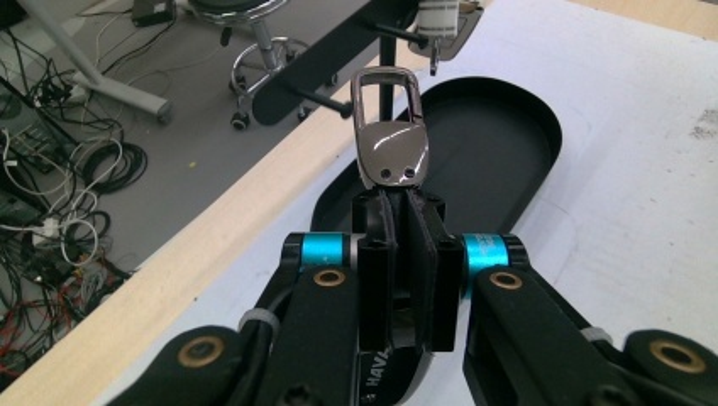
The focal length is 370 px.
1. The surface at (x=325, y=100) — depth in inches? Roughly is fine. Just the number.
7
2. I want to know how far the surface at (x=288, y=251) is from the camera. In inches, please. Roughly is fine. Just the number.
3
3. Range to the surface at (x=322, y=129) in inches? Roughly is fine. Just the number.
18
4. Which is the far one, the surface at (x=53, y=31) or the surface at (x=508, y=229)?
surface at (x=53, y=31)
